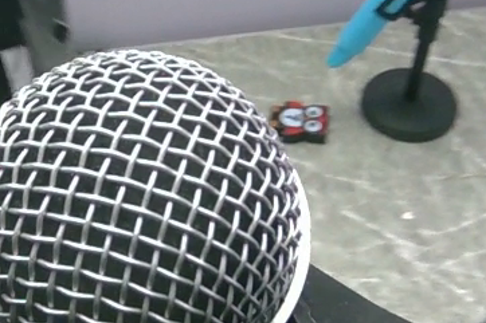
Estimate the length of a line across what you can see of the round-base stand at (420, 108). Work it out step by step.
Physical size ≈ 11.1 cm
Opposite edges: (362, 95), (455, 116)
Apparent size = √((455 - 362)² + (116 - 95)²) = 95 px
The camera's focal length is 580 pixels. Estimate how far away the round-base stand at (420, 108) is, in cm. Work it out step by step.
Depth = focal length · physical size / apparent size = 580 · 11.1 / 95 = 67.8 cm
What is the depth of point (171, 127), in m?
0.076
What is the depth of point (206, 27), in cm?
89.0
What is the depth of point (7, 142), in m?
0.079
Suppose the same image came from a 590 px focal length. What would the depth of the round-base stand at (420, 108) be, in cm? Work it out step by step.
Depth = focal length · physical size / apparent size = 590 · 11.1 / 95 = 68.9 cm
